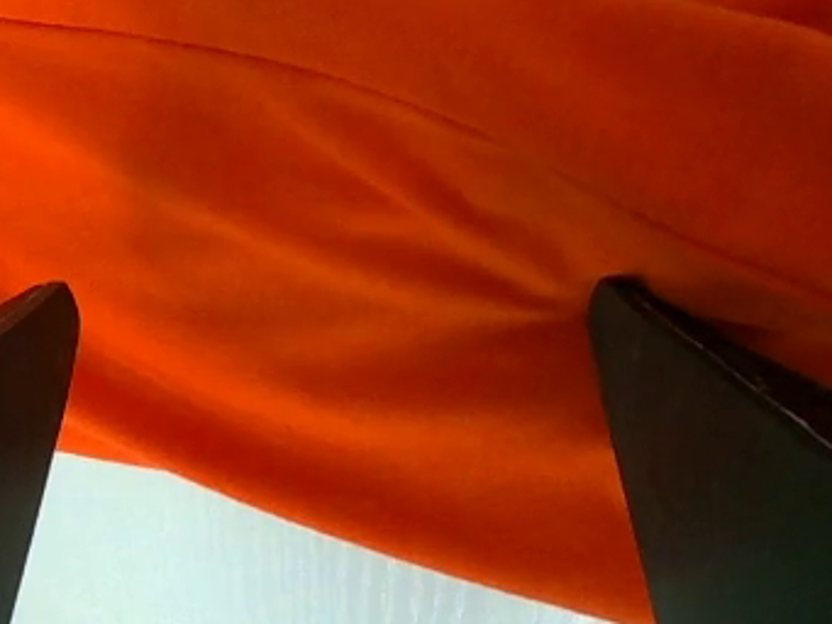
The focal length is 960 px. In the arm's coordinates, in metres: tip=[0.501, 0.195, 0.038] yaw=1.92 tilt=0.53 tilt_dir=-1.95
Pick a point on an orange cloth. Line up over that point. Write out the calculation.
Orange cloth: pixel (333, 193)
Where the gripper would land: (336, 292)
Offset right in the image ≈ -0.001 m
Offset up in the image ≈ 0.017 m
Image right, in the arm's axes = (cos(yaw), sin(yaw)) = (cos(1.92), sin(1.92)) = (-0.342, 0.940)
Image up, in the arm's axes = (-sin(yaw), cos(yaw)) = (-0.940, -0.342)
Move = offset right * image right + offset up * image up = -0.001 * (-0.342, 0.940) + 0.017 * (-0.940, -0.342) = (-0.016, -0.007) m
Goal = tip + move = (0.501, 0.195) + (-0.016, -0.007) = (0.485, 0.188) m
Length of the move = sqrt((-0.016)^2 + (-0.007)^2) = 0.017 m
Lined up before moving (within 0.02 m)? 0.017 < 0.02, so yes
